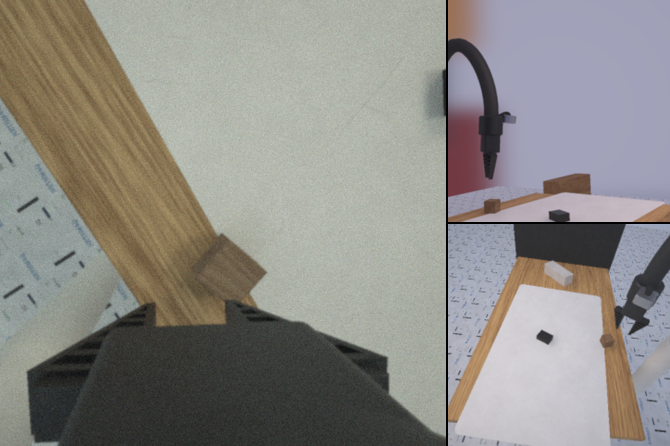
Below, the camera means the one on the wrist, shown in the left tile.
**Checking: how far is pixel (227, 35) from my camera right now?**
From the viewpoint of this photo, pixel (227, 35) is 9.3 inches away.

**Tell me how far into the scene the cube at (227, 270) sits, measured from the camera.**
The distance from the camera to the cube at (227, 270) is 8.8 inches.

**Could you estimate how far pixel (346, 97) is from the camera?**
Seen from the camera, pixel (346, 97) lies at a depth of 10.0 inches.

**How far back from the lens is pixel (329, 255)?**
Seen from the camera, pixel (329, 255) lies at a depth of 10.5 inches.

